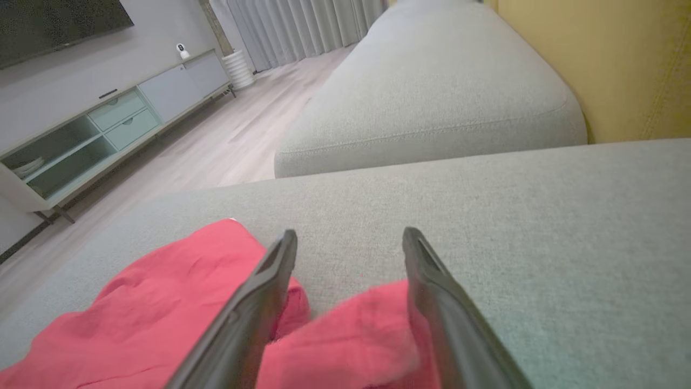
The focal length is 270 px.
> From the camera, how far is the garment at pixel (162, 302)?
7.6 inches.
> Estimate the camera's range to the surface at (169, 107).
85.4 inches.
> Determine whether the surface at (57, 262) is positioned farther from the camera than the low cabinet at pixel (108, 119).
No.
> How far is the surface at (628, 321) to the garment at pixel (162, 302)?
11.1 inches.
